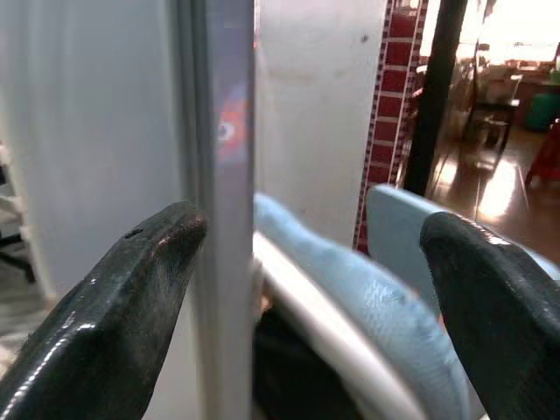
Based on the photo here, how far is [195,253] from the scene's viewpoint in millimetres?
97

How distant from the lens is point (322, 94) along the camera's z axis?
85.9 cm

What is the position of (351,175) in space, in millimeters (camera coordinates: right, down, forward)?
(180, -75, 890)

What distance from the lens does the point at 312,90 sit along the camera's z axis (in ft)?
2.84

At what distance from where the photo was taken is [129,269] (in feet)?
0.21

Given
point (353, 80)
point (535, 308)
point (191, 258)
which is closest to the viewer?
point (535, 308)

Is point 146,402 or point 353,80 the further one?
point 353,80

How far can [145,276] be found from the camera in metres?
0.07

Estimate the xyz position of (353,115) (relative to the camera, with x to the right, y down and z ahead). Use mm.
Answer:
(176, -213, 837)

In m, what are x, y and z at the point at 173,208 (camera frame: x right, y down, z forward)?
(-0.028, 0.001, 0.093)

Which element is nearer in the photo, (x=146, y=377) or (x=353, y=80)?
(x=146, y=377)

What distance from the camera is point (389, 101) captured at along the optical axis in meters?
0.78

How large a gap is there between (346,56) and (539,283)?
82.5cm

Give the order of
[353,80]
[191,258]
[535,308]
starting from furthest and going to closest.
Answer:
[353,80]
[191,258]
[535,308]

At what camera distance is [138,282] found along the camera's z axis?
6.5cm

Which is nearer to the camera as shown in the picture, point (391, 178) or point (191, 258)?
point (191, 258)

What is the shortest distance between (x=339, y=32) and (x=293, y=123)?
0.779 ft

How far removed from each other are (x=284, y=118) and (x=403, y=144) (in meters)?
0.31

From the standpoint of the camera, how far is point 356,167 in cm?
87.6

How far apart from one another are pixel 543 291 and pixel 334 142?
0.84 m

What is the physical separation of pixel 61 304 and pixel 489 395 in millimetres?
83

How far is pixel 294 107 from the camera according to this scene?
0.90 metres
